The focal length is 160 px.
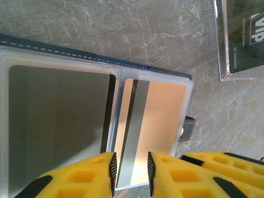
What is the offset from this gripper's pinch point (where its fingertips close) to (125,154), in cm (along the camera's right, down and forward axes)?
(-0.4, 0.6, 2.6)

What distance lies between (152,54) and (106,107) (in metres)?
0.06

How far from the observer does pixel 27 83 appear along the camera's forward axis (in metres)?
0.07

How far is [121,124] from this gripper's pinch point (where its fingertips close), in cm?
2.6

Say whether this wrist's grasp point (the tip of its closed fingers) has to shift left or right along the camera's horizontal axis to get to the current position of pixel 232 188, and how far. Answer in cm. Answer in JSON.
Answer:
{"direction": "right", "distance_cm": 3.4}

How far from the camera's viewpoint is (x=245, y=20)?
15.9 centimetres

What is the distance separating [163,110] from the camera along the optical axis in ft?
0.41

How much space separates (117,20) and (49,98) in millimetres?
62

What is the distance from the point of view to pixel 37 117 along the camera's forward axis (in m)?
0.08

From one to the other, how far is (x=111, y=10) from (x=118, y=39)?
1.7 centimetres

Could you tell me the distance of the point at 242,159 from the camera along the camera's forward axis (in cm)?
11.9

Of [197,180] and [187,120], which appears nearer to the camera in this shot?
[197,180]

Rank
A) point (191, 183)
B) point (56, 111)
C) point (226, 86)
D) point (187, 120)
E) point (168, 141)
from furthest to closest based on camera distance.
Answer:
point (226, 86) → point (187, 120) → point (168, 141) → point (56, 111) → point (191, 183)

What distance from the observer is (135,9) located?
10.7cm

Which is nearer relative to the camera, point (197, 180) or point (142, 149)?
point (197, 180)

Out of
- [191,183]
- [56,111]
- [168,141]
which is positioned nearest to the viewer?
[191,183]

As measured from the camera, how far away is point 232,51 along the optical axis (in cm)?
17.9

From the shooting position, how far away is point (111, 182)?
0.249ft

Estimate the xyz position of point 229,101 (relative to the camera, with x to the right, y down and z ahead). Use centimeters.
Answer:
(14.9, 0.3, 24.0)

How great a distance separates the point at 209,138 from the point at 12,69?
0.24m

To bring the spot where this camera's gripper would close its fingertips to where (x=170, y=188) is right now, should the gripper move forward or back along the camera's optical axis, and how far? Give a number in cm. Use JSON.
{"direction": "back", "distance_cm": 3.8}

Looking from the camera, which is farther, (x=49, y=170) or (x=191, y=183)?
(x=49, y=170)

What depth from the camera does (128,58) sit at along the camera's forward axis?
0.11 metres

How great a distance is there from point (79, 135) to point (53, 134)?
0.01 meters

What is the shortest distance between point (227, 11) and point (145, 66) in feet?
0.36

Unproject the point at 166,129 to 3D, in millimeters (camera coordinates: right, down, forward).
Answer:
(29, 24, 130)

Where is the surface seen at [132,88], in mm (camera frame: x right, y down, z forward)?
(2, -7, 107)
